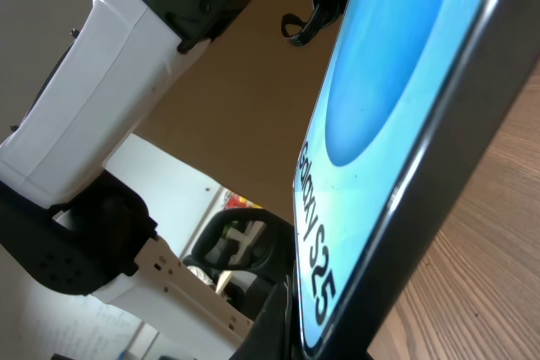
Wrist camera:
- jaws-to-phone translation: 11 mm right, 51 mm up, 34 mm back
